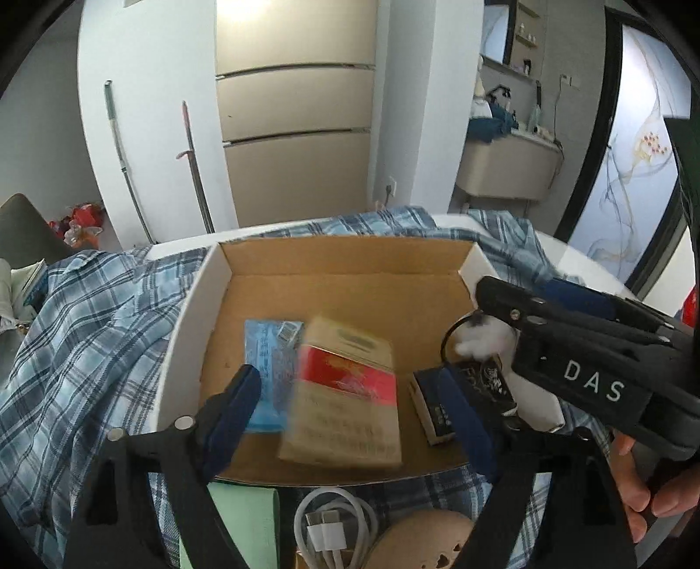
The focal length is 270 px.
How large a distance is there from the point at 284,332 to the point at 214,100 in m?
1.399

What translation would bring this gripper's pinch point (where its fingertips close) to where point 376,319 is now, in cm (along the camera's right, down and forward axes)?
(2.2, -1.5, 8.6)

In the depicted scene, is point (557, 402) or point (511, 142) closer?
point (557, 402)

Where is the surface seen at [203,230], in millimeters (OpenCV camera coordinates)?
(-895, -397, 1437)

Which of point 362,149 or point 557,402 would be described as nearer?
point 557,402

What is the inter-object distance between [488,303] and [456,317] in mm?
102

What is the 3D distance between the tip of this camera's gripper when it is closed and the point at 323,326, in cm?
2.3

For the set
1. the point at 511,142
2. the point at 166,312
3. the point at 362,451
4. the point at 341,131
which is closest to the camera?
the point at 362,451

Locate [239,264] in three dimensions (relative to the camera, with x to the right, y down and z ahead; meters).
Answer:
(-0.102, -0.029, 0.232)

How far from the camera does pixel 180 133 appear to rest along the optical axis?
0.991m

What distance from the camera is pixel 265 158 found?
822 mm

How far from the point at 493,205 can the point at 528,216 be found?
0.310 m

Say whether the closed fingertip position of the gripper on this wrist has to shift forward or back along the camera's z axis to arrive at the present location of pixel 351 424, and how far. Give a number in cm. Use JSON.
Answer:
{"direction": "back", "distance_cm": 2.3}

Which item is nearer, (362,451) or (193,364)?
(362,451)

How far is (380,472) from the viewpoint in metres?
0.129

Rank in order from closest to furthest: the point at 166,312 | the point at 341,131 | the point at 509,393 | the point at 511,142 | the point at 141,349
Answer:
the point at 509,393 → the point at 141,349 → the point at 166,312 → the point at 341,131 → the point at 511,142

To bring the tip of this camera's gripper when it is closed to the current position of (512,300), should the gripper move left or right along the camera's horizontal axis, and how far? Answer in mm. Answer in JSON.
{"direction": "right", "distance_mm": 74}

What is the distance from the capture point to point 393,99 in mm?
1084

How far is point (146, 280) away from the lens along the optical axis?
22.8cm

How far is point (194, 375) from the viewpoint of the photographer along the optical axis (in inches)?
6.24

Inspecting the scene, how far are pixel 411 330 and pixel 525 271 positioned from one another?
13.3cm

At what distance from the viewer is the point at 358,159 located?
3.010 feet

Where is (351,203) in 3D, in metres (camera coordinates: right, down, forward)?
(0.007, -0.373, 1.047)

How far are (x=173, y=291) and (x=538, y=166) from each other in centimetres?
174.7

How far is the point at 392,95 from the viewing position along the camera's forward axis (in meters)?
1.081

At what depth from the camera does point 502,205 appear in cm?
189.9

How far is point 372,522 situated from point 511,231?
0.372 metres
